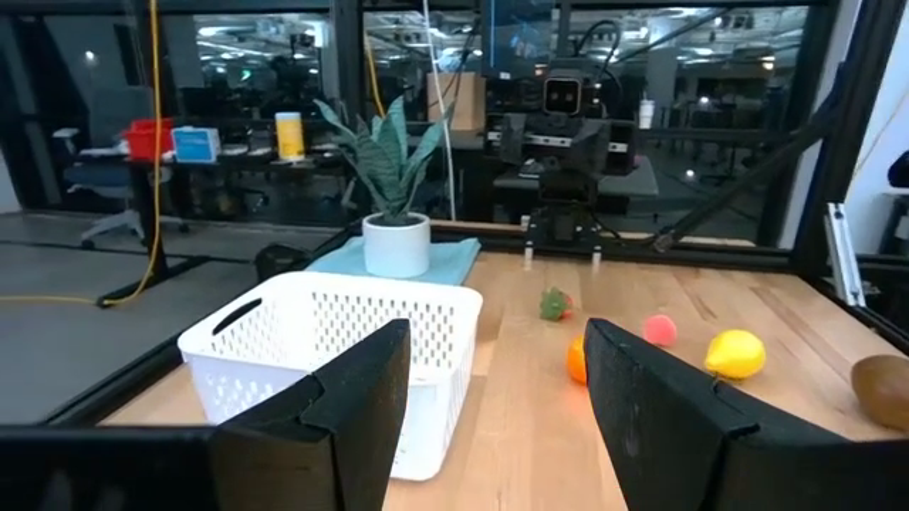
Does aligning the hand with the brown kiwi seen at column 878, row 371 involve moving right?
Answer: yes
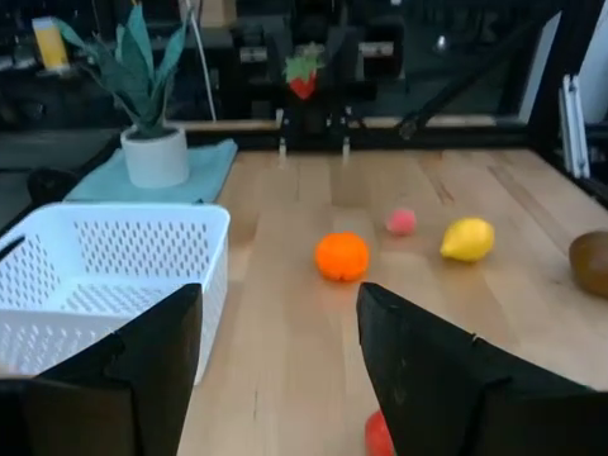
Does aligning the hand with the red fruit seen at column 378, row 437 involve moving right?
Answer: yes
